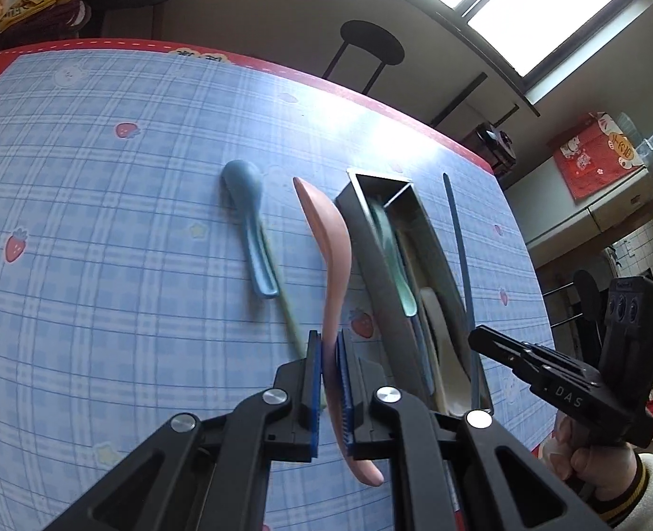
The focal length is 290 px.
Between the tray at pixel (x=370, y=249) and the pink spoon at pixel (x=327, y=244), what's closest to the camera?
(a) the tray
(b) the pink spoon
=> (b) the pink spoon
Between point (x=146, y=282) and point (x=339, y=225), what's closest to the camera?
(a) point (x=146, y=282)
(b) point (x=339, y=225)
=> (b) point (x=339, y=225)
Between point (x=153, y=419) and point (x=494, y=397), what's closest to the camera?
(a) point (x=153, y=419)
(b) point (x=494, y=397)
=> (a) point (x=153, y=419)
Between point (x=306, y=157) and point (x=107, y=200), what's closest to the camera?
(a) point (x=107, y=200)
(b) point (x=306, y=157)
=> (a) point (x=107, y=200)
